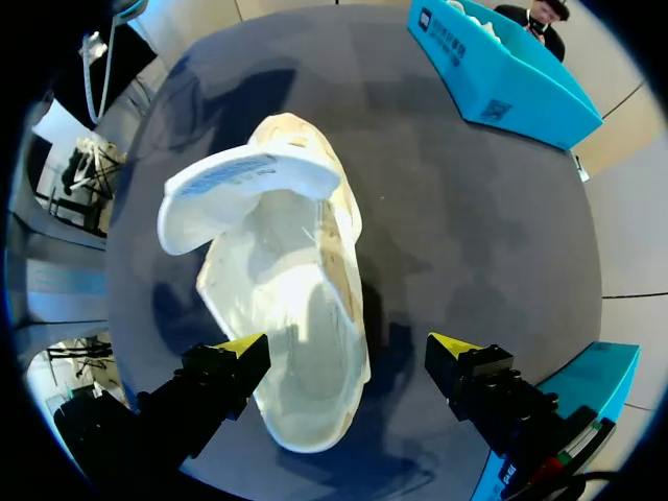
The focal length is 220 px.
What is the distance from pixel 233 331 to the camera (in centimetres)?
12.1

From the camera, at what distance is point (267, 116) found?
24.3cm

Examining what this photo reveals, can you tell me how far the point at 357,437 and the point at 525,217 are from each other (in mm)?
354

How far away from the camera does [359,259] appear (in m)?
0.218

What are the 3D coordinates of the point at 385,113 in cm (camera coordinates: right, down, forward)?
(4.9, -19.0, 24.4)

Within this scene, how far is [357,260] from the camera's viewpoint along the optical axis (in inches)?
8.57

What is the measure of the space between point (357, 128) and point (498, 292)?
261mm

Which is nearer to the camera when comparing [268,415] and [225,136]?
[268,415]

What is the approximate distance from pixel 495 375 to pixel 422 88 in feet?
1.206

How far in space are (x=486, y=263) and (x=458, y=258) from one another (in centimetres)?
4.0

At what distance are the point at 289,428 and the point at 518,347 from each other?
27.6 centimetres

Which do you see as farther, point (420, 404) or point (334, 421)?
point (420, 404)

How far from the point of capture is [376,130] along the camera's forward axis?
0.784 ft

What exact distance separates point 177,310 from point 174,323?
0.019 meters

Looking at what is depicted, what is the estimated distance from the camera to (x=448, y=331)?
0.684 ft

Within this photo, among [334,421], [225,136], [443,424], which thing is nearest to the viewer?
[334,421]

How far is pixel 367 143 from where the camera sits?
0.774ft

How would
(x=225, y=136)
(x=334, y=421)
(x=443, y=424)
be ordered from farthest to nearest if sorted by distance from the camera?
(x=225, y=136), (x=443, y=424), (x=334, y=421)

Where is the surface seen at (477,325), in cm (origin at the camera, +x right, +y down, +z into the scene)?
(14.5, 7.7, 20.9)

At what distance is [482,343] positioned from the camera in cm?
20.6

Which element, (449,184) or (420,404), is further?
(449,184)

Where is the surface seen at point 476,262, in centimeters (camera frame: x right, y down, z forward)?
(14.4, 0.6, 21.8)

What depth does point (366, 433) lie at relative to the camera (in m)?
0.191
